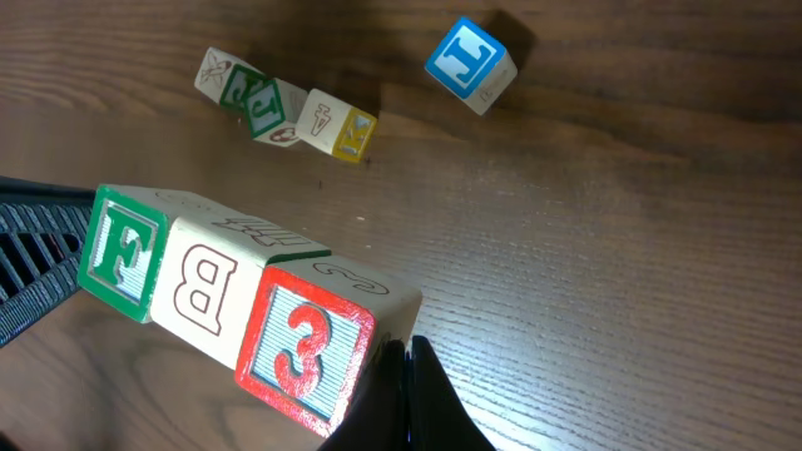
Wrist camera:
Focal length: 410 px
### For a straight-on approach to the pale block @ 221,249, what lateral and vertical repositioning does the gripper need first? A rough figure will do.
To aim the arm at the pale block @ 221,249, jog it 41 millimetres left and 26 millimetres up.

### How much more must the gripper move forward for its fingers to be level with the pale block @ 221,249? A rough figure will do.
The gripper's remaining advance to be level with the pale block @ 221,249 is 11 millimetres.

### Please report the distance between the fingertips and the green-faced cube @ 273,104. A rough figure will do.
The Euclidean distance from the gripper fingertips to the green-faced cube @ 273,104 is 197 millimetres.

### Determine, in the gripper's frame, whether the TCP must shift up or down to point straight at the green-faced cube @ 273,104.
In the end effector's frame, pointing straight at the green-faced cube @ 273,104 requires the gripper to move up.

